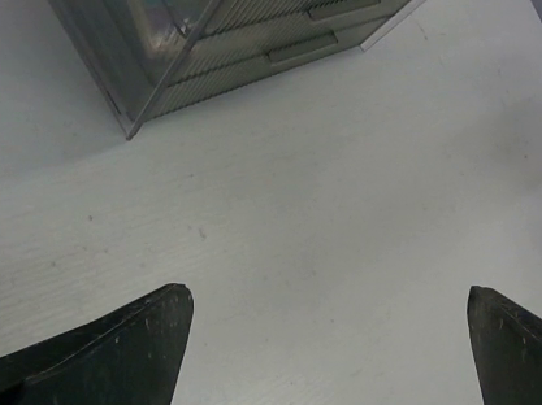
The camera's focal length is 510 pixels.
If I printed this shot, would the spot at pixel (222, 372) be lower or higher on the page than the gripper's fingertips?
Lower.

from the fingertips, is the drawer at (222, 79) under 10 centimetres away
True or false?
False.

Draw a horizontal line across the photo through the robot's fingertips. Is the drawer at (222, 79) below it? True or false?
False.

